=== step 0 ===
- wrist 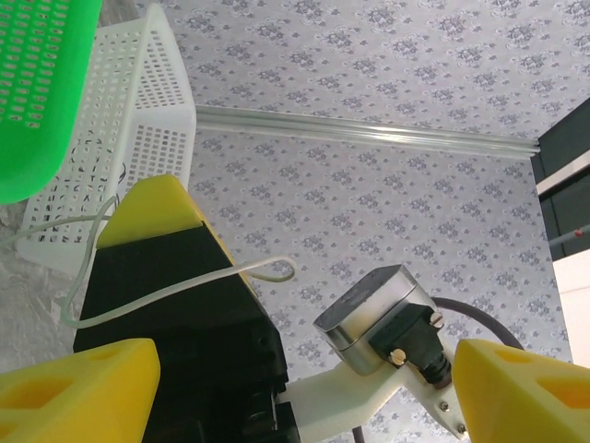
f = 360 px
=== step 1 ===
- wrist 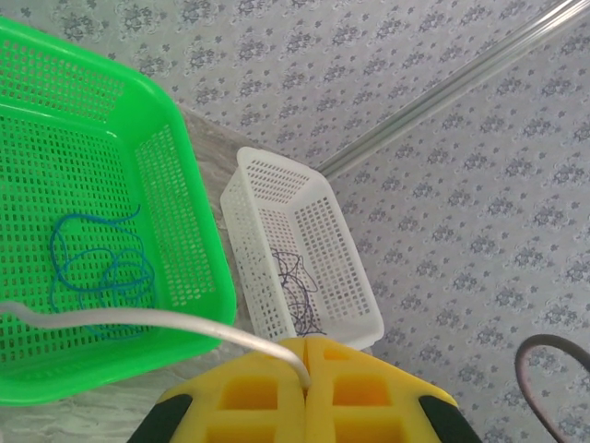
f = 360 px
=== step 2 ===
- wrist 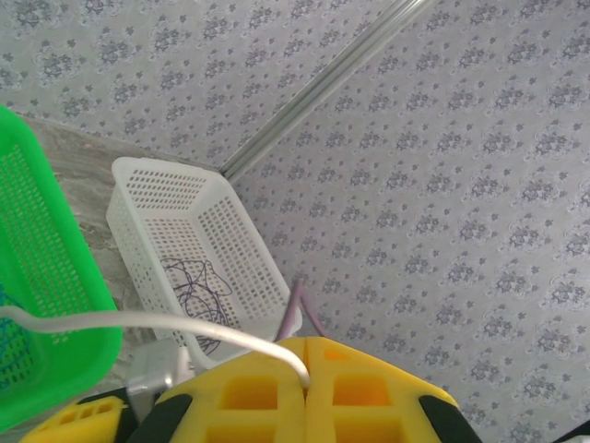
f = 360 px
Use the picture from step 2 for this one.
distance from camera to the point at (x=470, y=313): 69.2 centimeters
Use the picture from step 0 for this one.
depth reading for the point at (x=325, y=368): 73.5 centimeters
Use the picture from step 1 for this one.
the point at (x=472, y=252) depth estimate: 76.5 centimeters
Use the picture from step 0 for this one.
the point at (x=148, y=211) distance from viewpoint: 12.6 centimeters
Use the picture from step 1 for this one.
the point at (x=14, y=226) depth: 37.5 centimeters
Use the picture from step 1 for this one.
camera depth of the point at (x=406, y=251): 85.9 centimeters
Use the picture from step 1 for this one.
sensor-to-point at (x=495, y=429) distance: 68.1 centimeters
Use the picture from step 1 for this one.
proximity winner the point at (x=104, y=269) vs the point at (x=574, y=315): The point at (x=104, y=269)
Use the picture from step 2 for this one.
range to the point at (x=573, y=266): 61.5 centimeters
